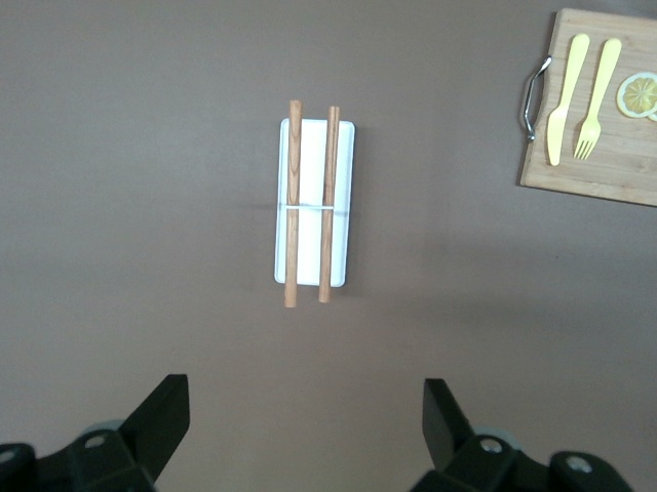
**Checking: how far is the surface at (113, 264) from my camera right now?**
61.1 centimetres

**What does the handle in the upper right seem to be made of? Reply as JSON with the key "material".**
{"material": "metal"}

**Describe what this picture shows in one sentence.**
Two wooden sticks lie across a white rectangular tray on a grey-brown surface, with a wooden board holding a yellow knife, a yellow fork and citrus slices at the upper right, and black gripper parts at the bottom.

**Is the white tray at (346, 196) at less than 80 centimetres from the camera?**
Yes

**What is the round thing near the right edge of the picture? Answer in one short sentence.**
It is a slice of citrus fruit that looks like lemon.

